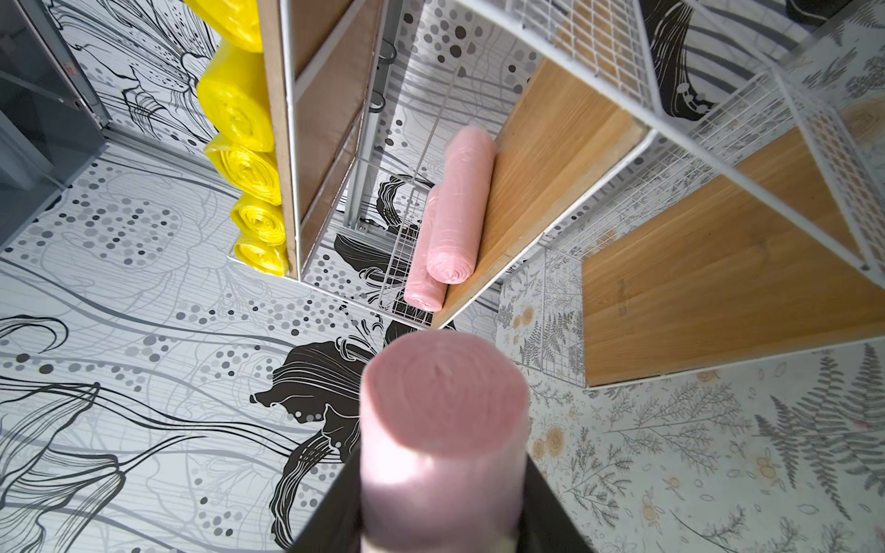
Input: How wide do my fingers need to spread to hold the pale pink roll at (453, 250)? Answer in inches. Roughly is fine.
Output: around 2 in
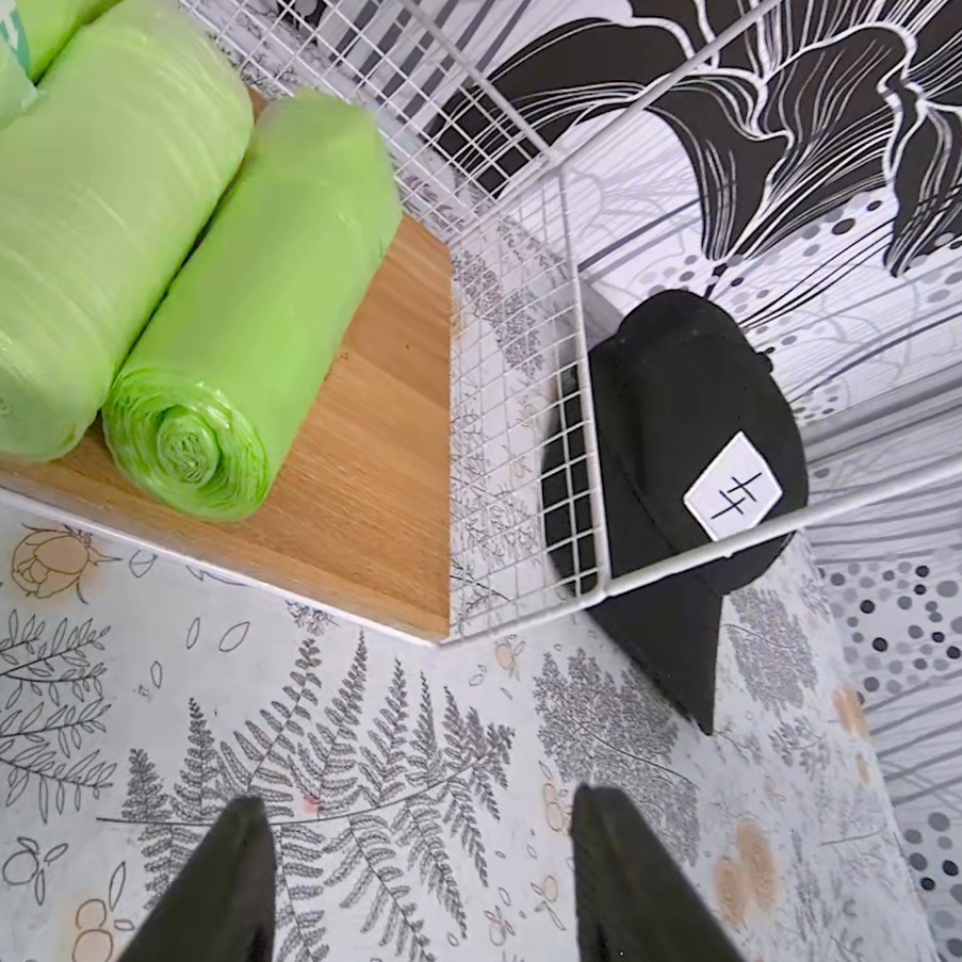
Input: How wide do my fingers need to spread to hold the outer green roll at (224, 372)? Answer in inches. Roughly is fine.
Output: around 2 in
